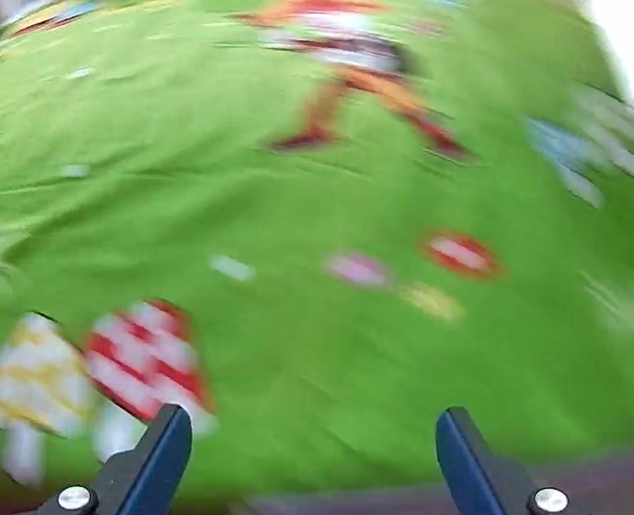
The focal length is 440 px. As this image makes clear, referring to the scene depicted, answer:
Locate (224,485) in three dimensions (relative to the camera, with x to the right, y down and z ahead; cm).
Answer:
(-3.0, 7.4, 12.7)

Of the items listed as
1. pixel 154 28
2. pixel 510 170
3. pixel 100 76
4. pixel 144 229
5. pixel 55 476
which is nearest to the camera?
pixel 55 476

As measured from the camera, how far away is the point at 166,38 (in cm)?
30.4

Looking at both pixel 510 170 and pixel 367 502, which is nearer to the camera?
pixel 367 502

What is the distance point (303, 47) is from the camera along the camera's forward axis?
0.966 feet

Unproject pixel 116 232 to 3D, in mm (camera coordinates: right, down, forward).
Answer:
(-91, -13, 187)

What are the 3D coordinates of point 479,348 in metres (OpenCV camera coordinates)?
(0.063, 0.034, 0.160)

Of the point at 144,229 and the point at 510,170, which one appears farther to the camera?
the point at 510,170

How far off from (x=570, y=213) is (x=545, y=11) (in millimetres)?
178

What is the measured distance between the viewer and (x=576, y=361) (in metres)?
0.156

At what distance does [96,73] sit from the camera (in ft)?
0.898

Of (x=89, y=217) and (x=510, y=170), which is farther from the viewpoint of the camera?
(x=510, y=170)

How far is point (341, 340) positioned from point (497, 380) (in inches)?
2.43

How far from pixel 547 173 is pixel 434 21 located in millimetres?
213

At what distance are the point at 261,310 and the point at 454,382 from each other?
7.8 centimetres

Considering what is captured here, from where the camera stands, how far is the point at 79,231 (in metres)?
0.186

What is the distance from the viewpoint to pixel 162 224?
19.0 cm

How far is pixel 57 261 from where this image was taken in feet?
0.579

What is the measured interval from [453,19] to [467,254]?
247 mm

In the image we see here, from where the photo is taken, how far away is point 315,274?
0.585 ft

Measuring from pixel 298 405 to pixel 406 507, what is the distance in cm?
5.1

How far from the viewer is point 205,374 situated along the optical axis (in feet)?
0.494

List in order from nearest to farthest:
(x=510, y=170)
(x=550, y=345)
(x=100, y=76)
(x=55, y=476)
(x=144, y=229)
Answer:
(x=55, y=476) → (x=550, y=345) → (x=144, y=229) → (x=510, y=170) → (x=100, y=76)
